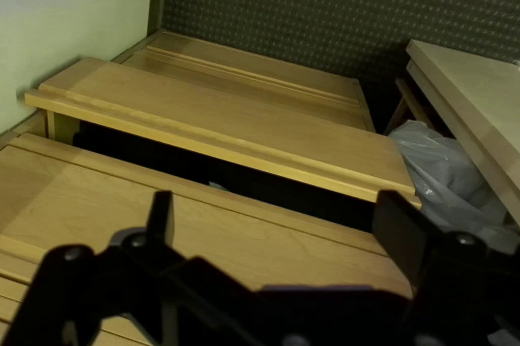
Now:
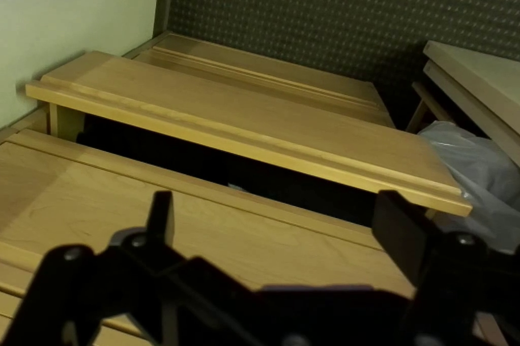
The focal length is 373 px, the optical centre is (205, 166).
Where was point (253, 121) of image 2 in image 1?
[231, 125]
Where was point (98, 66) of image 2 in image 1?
[92, 72]
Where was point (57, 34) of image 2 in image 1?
[53, 43]
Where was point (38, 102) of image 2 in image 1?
[36, 108]
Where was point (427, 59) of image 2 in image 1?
[409, 58]
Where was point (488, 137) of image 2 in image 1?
[453, 137]
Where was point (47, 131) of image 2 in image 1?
[45, 134]
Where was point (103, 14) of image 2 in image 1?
[96, 20]
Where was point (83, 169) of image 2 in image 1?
[77, 171]
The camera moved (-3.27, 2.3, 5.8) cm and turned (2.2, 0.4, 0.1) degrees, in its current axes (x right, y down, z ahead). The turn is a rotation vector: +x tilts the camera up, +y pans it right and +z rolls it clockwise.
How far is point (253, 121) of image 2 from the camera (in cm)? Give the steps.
Match in image 1: (231, 125)
Lens distortion: small
Corrected for the turn = (231, 125) rotated by (-2.2, -0.4, -0.1) degrees = (228, 139)
Disparity in x = 228 - 253 = -25 px
Pixels from centre = 228 - 205 = 23 px
Depth = (focal length · move right - pixels from centre · move ahead) / disparity = (373 · (-3.27) - 23 · 5.8) / (-25) = (-1219.71 - 133.4) / (-25) = -1353.11 / (-25) = 54.1 cm
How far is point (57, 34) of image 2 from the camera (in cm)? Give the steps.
Match in image 1: (53, 43)
Lens distortion: small
Corrected for the turn = (53, 43) rotated by (-2.2, -0.4, -0.1) degrees = (52, 59)
Disparity in y = 59 - 34 = 25 px
Pixels from centre = 59 - 166 = -107 px
Depth = (focal length · move down - pixels from centre · move ahead) / disparity = (373 · 2.3 - (-107) · 5.8) / 25 = (857.9 - (-620.6)) / 25 = 1478.5 / 25 = 59.1 cm
